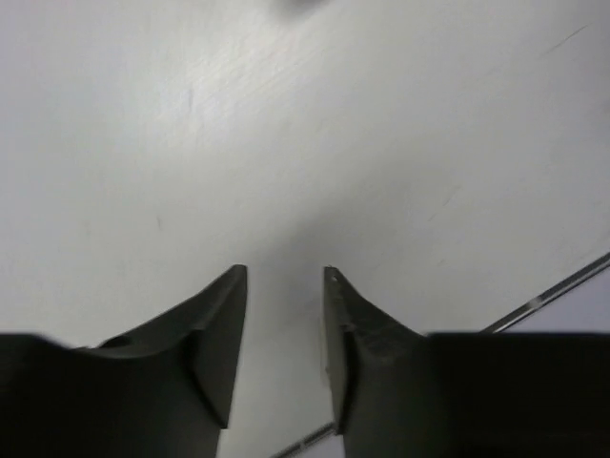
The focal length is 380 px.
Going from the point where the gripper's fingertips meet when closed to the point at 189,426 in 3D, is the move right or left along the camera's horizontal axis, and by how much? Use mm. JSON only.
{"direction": "left", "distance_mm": 17}

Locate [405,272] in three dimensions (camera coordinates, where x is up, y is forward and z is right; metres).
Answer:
(-0.029, 0.268, 0.077)

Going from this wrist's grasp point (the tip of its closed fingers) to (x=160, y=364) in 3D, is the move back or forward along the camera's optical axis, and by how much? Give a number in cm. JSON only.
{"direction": "back", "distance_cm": 8.9}

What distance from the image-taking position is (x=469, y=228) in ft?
0.868

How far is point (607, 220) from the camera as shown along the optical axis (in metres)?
0.272

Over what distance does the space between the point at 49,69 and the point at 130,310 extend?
6.28 inches

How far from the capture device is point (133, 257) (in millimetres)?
250

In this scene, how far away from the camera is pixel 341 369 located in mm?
86

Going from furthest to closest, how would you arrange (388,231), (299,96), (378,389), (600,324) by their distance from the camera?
(600,324), (388,231), (299,96), (378,389)

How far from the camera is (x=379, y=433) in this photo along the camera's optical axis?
0.060m

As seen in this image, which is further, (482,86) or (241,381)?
(241,381)

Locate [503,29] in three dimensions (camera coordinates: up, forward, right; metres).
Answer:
(0.130, 0.236, 0.132)

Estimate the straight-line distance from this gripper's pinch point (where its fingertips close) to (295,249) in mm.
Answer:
108

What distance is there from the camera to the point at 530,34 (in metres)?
0.238

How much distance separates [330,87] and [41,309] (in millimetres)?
244

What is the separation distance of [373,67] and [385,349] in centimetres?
21.0

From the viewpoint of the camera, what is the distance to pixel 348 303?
0.101 m

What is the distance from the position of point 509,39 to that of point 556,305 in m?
0.194

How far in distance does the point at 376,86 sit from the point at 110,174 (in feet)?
0.586

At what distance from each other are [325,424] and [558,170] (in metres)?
0.254

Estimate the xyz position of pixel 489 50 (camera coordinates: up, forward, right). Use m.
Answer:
(0.117, 0.238, 0.123)

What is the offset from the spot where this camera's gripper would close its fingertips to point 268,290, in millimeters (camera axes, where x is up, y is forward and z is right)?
(-24, 113, -15)

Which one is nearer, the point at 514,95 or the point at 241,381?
the point at 514,95

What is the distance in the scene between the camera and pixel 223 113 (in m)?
0.234

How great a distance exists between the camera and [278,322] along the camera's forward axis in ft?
0.883

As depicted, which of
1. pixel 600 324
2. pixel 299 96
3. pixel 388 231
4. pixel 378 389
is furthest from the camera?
pixel 600 324
